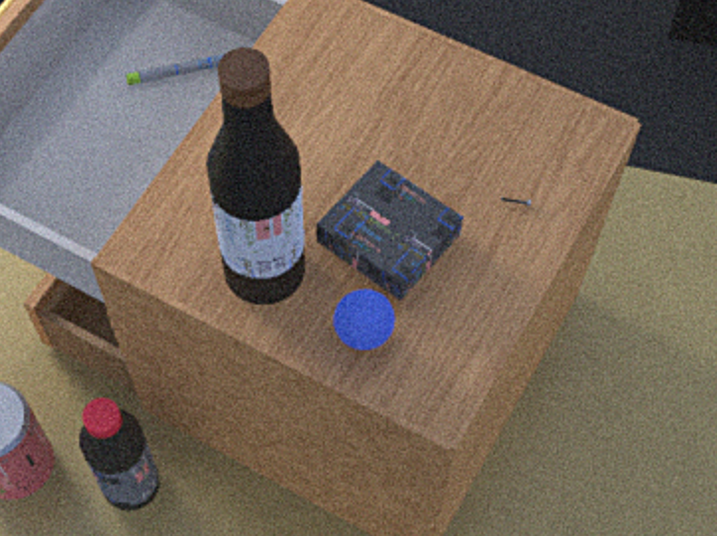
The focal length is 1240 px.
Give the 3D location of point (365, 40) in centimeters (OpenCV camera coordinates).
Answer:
(0.5, -18.3, 101.9)

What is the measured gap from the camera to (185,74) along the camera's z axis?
3.646 ft

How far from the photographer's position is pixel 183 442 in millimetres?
1139

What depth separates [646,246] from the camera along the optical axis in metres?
1.251

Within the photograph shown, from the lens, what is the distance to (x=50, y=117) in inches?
42.77

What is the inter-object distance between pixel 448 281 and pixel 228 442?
0.297 meters

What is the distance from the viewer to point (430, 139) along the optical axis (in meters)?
0.972

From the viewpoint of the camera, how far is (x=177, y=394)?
1.062 meters

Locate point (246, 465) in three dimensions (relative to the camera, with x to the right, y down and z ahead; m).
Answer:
(-0.103, 0.182, 1.126)

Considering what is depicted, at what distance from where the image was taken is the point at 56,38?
1094 mm

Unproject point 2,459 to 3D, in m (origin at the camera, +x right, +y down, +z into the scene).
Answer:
(-0.301, 0.162, 1.023)

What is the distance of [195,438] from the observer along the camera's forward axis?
1141 millimetres

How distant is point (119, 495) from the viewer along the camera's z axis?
1067mm
